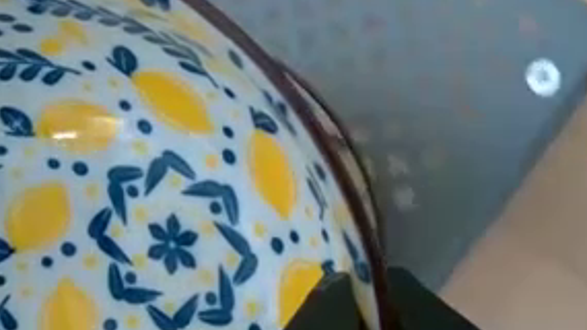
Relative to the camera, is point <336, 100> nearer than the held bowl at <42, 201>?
no
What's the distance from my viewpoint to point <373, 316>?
I'd say 8.9 cm.
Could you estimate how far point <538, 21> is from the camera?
Roughly 19.4 cm.
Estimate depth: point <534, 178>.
Roughly 32.4 cm.
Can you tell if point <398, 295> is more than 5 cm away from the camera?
yes
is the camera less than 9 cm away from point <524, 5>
no
